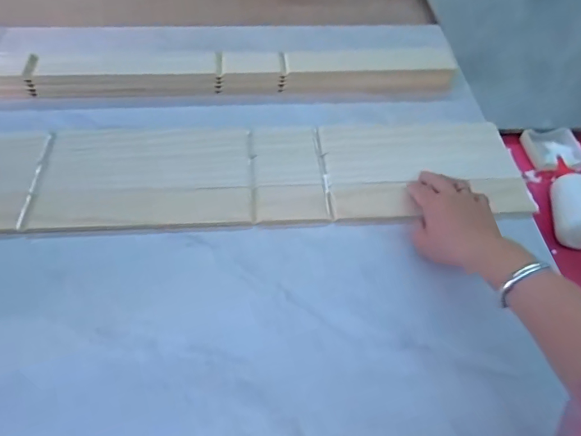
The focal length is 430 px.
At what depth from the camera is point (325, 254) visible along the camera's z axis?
0.518m

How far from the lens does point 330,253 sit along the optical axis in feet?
1.702

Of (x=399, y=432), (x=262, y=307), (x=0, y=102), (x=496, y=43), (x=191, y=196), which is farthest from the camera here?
(x=496, y=43)

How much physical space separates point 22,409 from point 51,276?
0.476ft

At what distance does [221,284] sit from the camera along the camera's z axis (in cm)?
49.4

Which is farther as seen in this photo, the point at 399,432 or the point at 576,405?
the point at 399,432

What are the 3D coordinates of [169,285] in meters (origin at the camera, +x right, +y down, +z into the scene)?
(-0.137, 0.076, 0.489)

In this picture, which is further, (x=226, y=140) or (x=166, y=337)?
(x=226, y=140)

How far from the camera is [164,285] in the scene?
0.489 metres

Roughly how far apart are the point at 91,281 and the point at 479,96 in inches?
27.09

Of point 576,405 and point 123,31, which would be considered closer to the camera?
point 576,405

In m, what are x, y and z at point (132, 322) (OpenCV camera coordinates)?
(-0.170, 0.112, 0.465)

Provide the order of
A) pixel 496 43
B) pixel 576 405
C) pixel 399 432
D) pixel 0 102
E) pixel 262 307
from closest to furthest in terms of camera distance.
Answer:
pixel 576 405
pixel 399 432
pixel 262 307
pixel 0 102
pixel 496 43

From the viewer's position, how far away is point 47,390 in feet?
1.390

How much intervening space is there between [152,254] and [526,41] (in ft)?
2.580

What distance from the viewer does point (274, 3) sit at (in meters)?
0.947

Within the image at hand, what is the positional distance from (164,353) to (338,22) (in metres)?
0.765

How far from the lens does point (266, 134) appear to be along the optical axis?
0.628m

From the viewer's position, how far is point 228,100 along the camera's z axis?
26.33 inches

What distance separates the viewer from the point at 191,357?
1.469ft

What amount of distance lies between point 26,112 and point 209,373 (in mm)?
488

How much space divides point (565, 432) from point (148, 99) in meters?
0.662

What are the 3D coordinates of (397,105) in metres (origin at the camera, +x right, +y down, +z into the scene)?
(0.162, -0.170, 0.656)
